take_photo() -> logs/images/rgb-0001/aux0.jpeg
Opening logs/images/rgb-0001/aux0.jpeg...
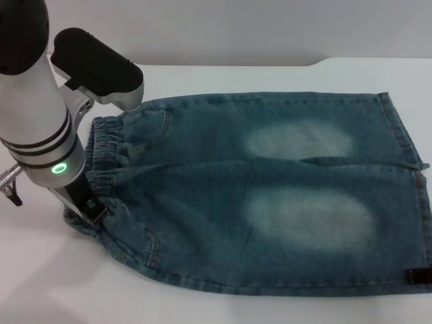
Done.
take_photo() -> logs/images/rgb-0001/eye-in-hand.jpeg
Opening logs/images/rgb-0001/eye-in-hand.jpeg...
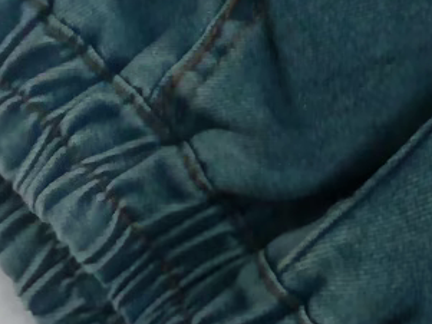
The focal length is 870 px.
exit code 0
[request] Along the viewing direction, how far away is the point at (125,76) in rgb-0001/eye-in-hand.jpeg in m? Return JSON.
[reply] {"result_m": 0.232}
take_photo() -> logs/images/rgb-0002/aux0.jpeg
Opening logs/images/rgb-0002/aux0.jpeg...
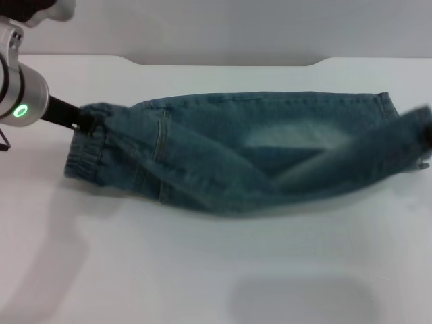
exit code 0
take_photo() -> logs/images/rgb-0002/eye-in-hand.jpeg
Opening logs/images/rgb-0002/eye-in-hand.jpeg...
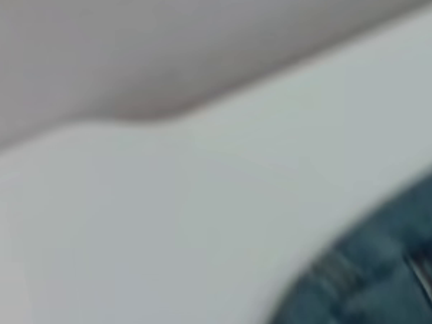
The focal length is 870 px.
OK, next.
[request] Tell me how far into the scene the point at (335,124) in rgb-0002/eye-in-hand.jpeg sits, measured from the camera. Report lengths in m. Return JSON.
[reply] {"result_m": 0.413}
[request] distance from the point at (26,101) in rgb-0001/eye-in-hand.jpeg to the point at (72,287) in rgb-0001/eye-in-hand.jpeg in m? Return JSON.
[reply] {"result_m": 0.050}
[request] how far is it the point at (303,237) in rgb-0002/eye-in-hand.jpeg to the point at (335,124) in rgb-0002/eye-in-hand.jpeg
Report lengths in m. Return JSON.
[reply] {"result_m": 0.066}
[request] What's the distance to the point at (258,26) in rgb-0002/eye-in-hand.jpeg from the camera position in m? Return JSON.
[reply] {"result_m": 0.434}
